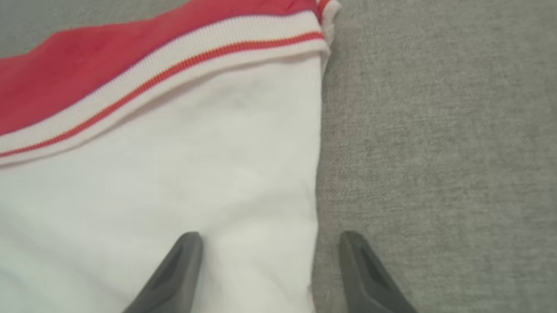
Which is closer: the spot at pixel (448, 24), the spot at pixel (286, 163)? Tell me briefly.
Answer:
The spot at pixel (286, 163) is closer to the camera.
